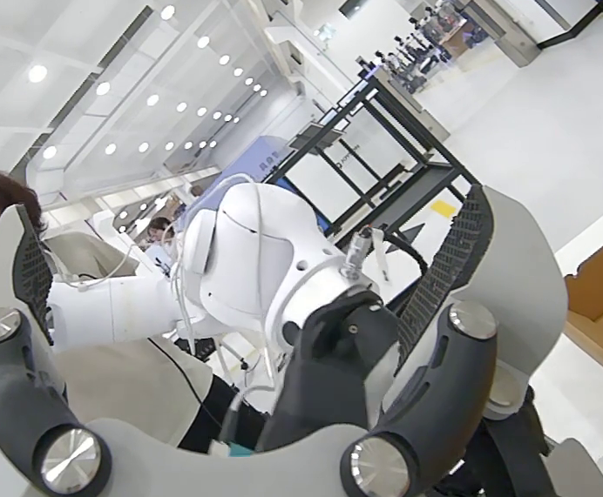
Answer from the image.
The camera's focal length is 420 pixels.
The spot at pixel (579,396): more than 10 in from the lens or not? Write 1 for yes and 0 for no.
1

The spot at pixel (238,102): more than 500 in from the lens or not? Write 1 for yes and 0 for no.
0

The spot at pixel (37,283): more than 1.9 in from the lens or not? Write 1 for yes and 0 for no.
1

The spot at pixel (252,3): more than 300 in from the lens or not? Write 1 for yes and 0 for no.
0

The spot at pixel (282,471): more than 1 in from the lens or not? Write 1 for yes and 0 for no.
1

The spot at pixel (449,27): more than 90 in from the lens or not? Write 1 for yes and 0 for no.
1

